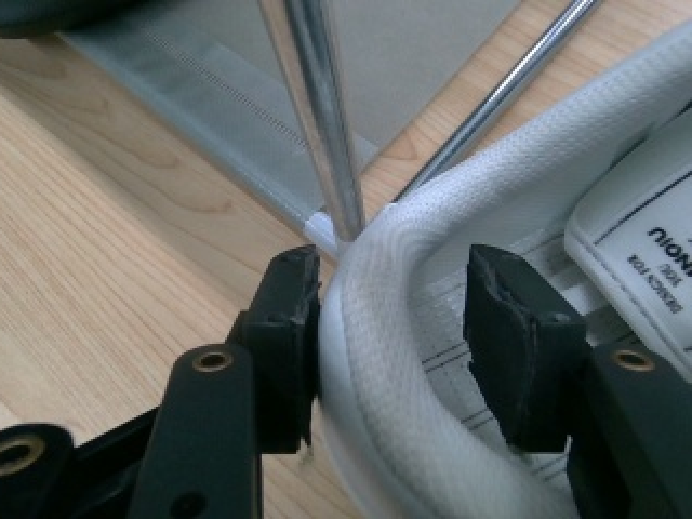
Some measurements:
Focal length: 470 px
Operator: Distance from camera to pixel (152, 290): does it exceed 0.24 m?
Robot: No
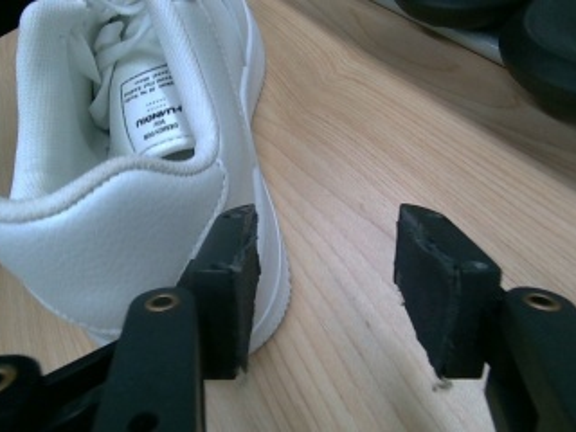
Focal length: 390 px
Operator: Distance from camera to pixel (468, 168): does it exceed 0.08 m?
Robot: Yes
